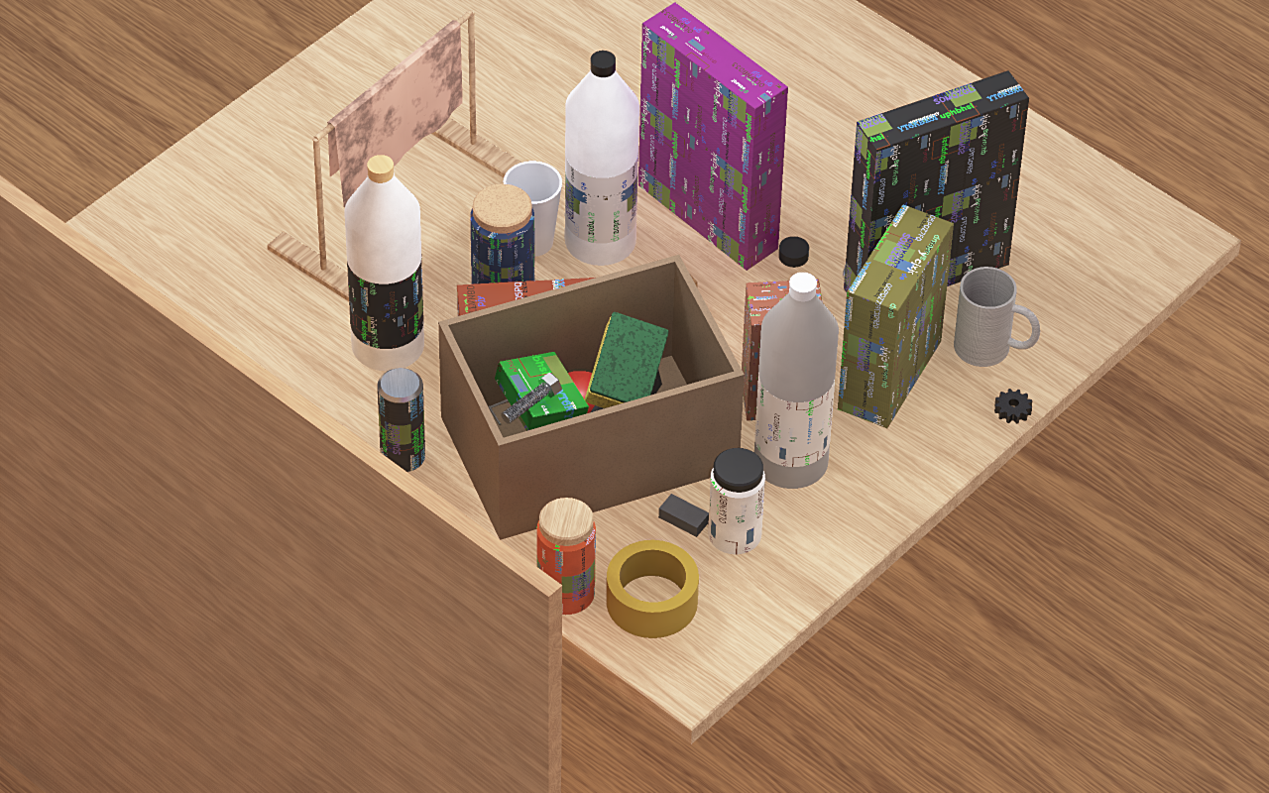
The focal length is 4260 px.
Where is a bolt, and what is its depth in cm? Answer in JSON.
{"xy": [532, 397], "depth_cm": 489.2}
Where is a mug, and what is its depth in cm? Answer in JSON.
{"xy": [988, 317], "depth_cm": 504.9}
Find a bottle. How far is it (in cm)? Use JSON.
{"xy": [385, 270], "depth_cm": 496.1}
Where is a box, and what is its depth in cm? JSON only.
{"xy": [712, 135], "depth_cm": 510.3}
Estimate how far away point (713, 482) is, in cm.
484.9
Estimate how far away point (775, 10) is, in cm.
551.1
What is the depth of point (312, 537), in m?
4.566
